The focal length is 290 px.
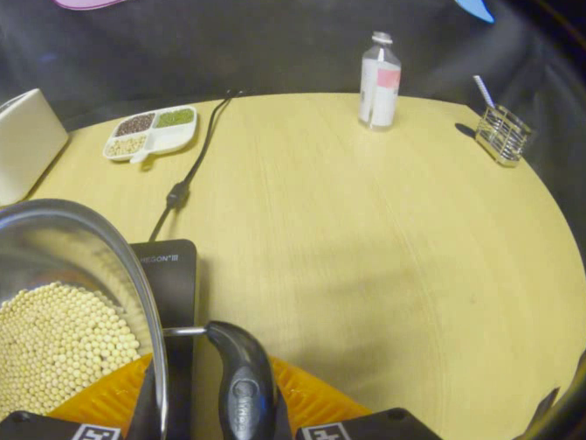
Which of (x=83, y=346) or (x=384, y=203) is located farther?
(x=384, y=203)

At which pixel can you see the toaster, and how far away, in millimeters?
[4, 146], 228 millimeters

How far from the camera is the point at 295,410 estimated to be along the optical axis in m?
0.084

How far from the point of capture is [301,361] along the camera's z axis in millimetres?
210

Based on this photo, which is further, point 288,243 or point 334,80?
point 334,80

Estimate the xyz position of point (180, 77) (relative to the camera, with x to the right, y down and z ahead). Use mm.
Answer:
(-199, -335, 470)

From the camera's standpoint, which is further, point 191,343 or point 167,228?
point 167,228

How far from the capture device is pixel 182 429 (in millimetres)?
116

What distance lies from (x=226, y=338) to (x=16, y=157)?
0.438 meters

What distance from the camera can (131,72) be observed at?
16.77 inches

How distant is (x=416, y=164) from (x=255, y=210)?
268mm

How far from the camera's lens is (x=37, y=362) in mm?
117

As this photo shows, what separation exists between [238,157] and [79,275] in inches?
11.04

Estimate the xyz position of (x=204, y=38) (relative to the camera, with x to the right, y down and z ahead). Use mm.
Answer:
(-128, -394, 411)

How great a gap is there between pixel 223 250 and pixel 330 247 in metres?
0.112

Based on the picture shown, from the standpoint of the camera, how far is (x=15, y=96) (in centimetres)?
33.7

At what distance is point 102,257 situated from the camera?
0.484ft

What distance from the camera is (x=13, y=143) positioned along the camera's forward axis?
9.70 inches
